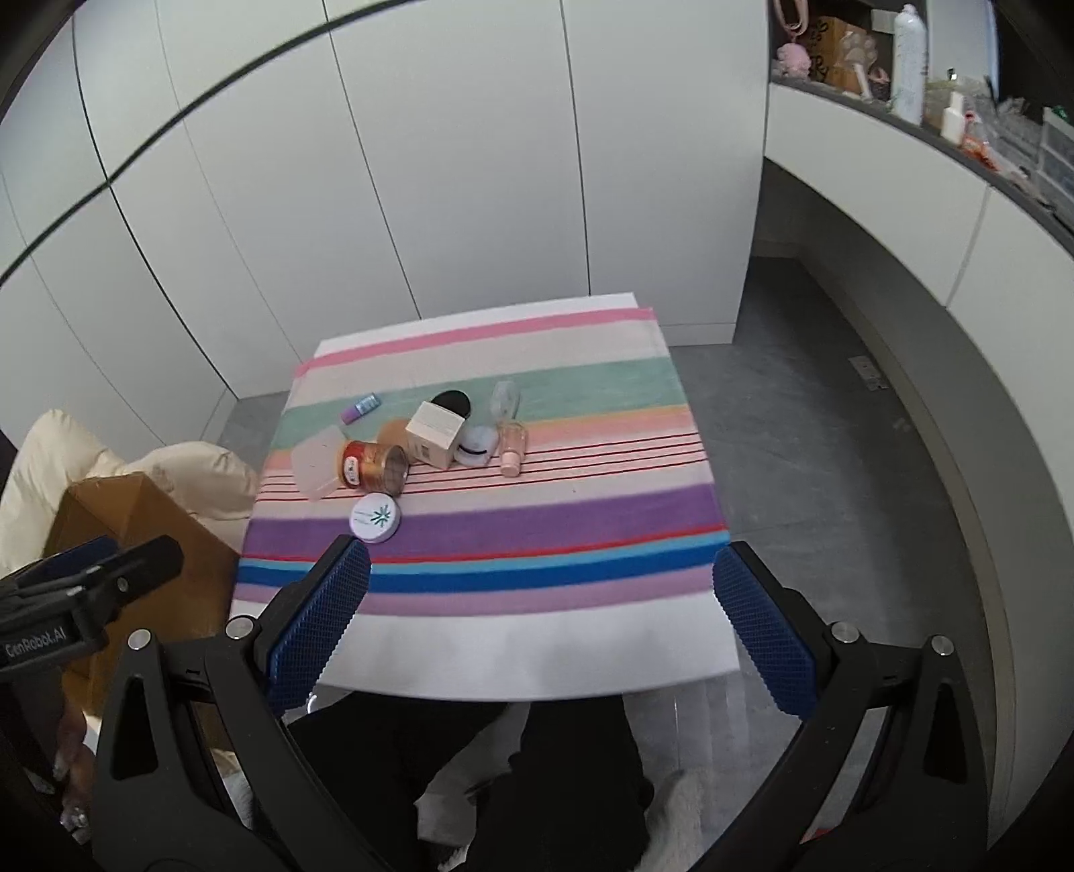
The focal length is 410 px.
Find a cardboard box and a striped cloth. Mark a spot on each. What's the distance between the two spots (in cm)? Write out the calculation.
Cardboard box: at (434, 431), depth ≈ 42.2 cm
Striped cloth: at (609, 516), depth ≈ 39.6 cm
Offset across the image ≈ 19.6 cm
Depth offset = 42.2 − 39.6 = 2.6 cm
Total distance = √(offset across the image² + depth offset²) = √(19.6² + 2.6²) = 19.8 cm
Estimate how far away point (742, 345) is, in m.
1.155
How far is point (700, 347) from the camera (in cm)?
116.9
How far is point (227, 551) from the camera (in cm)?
39.3
